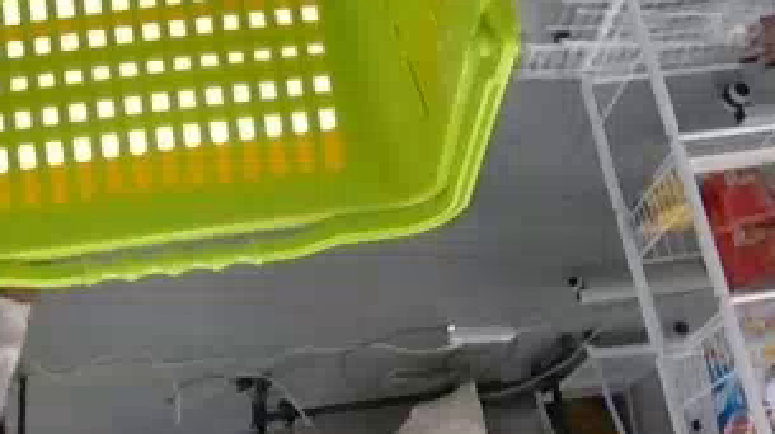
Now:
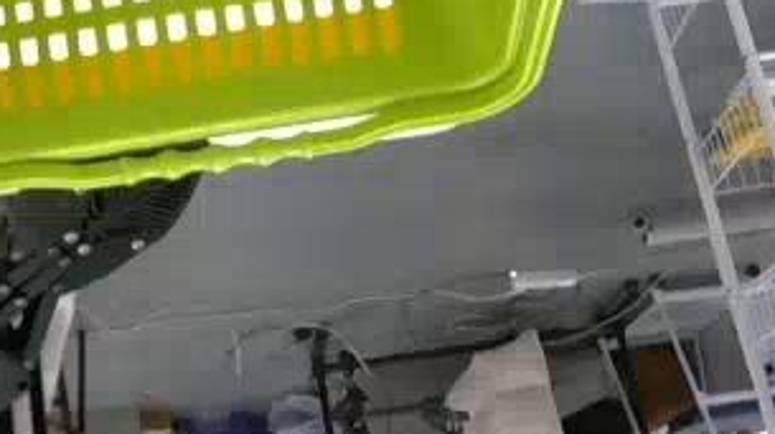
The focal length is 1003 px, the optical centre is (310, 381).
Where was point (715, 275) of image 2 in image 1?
[645, 334]
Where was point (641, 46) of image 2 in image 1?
[575, 120]
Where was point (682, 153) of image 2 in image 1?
[612, 223]
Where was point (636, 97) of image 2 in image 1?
[569, 164]
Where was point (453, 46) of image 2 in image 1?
[392, 165]
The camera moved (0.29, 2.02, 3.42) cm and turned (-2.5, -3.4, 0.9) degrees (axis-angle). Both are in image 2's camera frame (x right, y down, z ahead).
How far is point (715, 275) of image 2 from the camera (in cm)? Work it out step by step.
In image 1: (645, 334)
Lens distortion: small
Corrected for the turn = (645, 334) rotated by (2.5, 3.4, -0.9) degrees = (713, 283)
Parallax in y = 283 - 275 = 8 px, too small to triangulate
Estimated depth ≈ 355.0 cm
